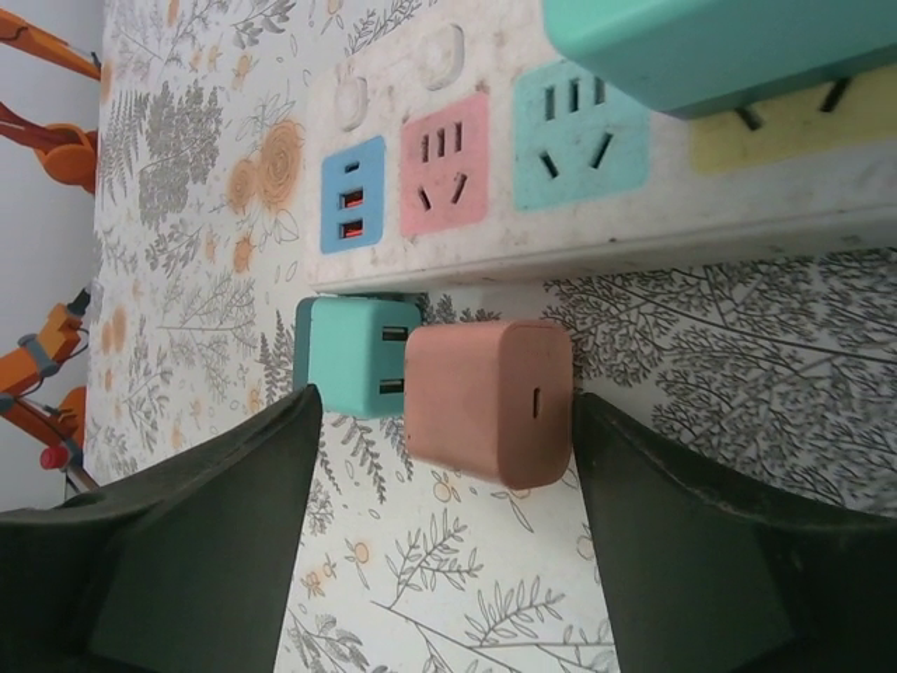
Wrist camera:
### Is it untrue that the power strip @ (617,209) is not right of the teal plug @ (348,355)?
yes

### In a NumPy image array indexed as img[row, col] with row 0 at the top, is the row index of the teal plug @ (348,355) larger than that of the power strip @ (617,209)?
yes

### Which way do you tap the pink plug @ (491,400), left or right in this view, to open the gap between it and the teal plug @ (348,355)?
right

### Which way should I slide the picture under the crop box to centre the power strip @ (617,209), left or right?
left

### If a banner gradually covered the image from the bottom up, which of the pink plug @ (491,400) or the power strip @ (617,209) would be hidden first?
the pink plug

